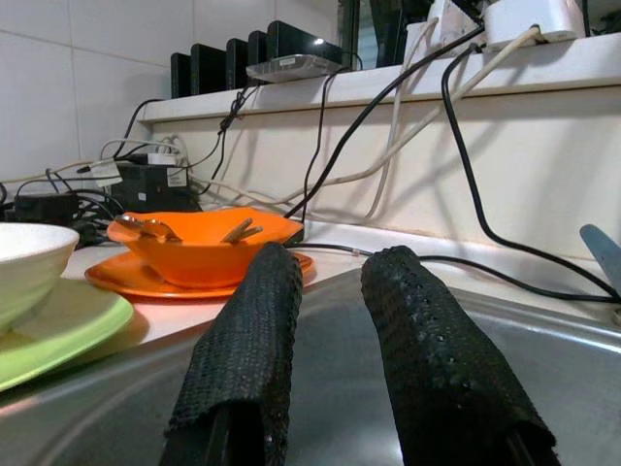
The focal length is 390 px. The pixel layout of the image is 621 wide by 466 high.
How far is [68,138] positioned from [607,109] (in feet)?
2.899

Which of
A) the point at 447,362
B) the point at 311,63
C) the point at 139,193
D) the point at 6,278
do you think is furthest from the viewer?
the point at 139,193

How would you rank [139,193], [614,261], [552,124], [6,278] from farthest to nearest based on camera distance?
[139,193]
[552,124]
[614,261]
[6,278]

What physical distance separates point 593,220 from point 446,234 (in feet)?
0.483

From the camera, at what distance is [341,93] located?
522 millimetres

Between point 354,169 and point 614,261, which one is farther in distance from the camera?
point 354,169

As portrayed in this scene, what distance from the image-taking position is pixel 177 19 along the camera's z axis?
922mm

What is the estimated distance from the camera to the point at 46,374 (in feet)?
0.762

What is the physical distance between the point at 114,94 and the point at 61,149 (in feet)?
0.539

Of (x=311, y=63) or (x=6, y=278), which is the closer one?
(x=6, y=278)

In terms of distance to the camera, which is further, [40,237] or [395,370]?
[40,237]

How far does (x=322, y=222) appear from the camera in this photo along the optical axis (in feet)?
1.930

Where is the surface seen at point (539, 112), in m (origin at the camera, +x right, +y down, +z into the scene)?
(0.234, -0.120, 0.397)

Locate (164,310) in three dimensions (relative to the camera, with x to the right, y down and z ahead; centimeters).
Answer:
(-12.4, 6.9, 33.4)

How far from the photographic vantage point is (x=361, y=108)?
530mm

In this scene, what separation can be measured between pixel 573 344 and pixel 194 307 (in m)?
0.302

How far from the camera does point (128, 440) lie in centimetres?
23.5

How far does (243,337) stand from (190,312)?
11.40 inches

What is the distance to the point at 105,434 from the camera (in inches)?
8.79

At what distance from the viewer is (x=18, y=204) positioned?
20.88 inches

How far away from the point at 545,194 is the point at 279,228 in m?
0.276

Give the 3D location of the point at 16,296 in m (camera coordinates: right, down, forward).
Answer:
(-0.183, 0.042, 0.244)

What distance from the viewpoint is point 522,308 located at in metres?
0.341
